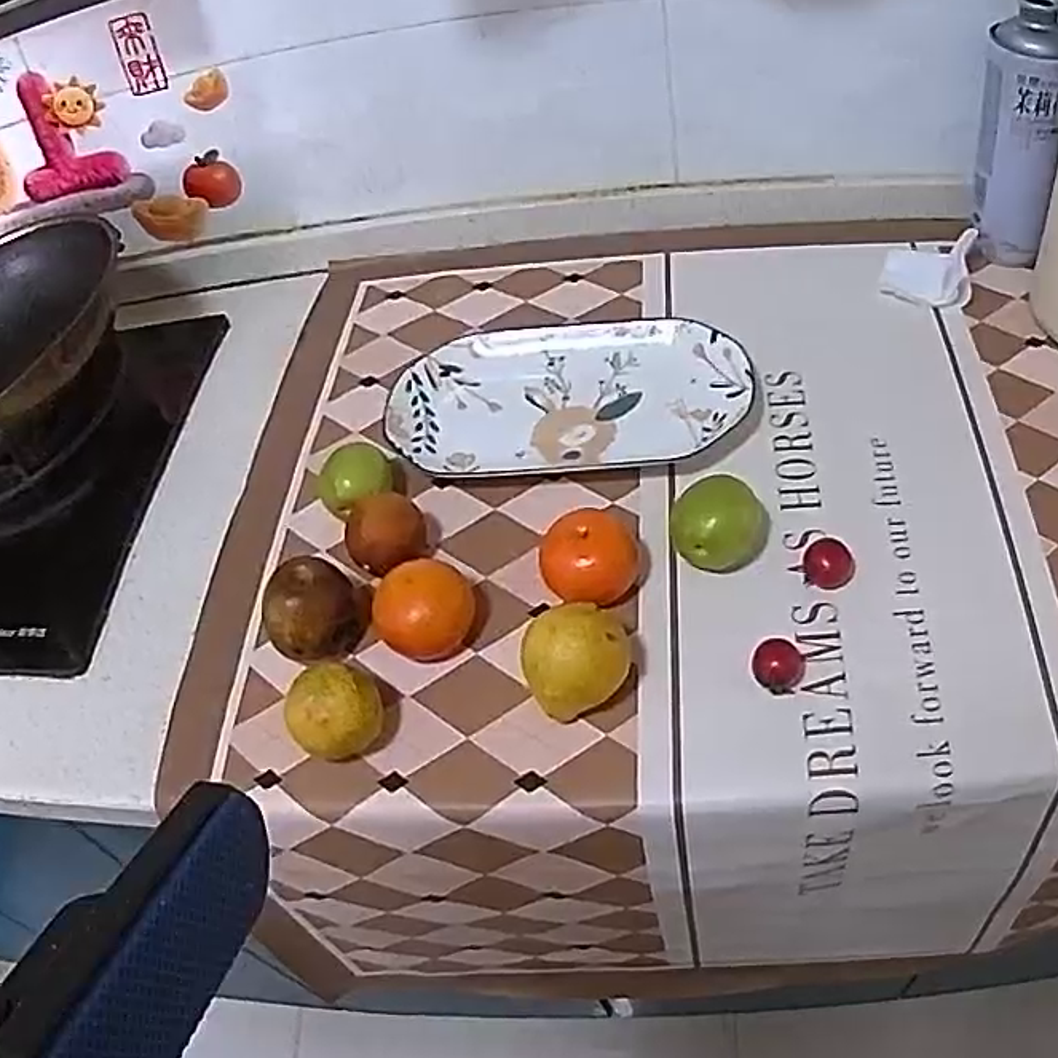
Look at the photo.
length of the flowered plate: 28.0cm.
camera range to the flowered plate: 74.8cm.
the pan seen at (x=10, y=321) → the flowered plate seen at (x=524, y=401) length: 51.9cm.
